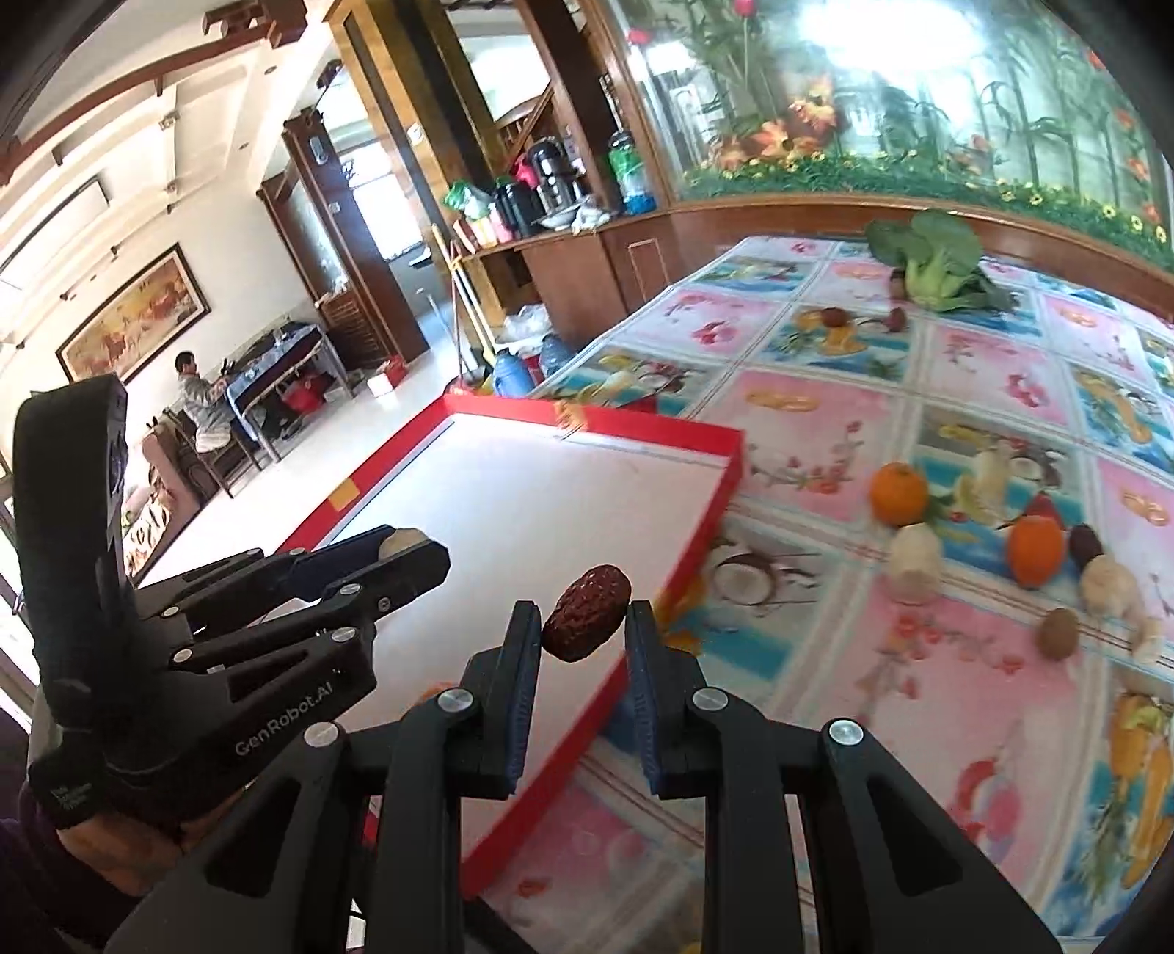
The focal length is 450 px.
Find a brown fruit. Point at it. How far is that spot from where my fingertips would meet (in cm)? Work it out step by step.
Where the fingertips would meet: pixel (585, 621), depth ≈ 12.9 cm
Brown fruit: pixel (593, 607), depth ≈ 11.5 cm
Forward = object depth − fingertip depth = 11.5 − 12.9 = -1.4 cm
Right of the fingertips ≈ 0.2 cm
Down from the fingertips ≈ -0.8 cm
Distance = √(forward² + right² + down²) = √((-1.4)² + 0.2² + (-0.8)²) = 1.6 cm
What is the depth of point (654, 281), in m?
1.409
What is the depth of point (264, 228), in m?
3.176
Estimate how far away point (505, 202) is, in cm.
141.6
